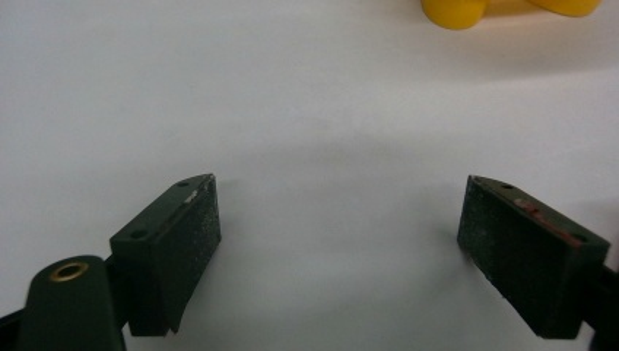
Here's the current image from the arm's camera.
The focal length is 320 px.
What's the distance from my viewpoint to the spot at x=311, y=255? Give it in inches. 3.9 inches
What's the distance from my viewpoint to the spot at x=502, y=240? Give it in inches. 2.9 inches
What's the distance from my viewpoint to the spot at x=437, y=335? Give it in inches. 3.5 inches
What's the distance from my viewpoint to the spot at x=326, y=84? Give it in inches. 5.2 inches
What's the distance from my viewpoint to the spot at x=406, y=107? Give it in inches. 5.0 inches
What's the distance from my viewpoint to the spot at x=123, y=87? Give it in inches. 5.2 inches
